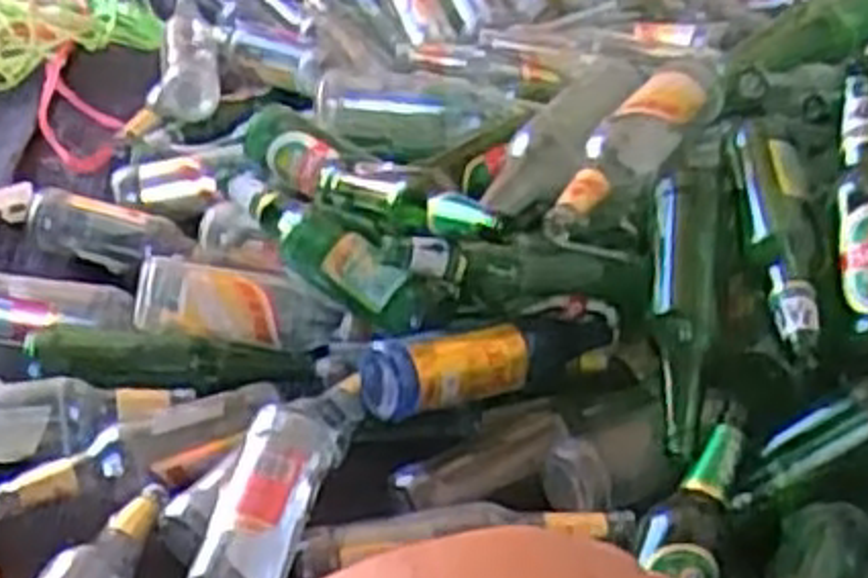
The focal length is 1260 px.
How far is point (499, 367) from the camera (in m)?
1.07
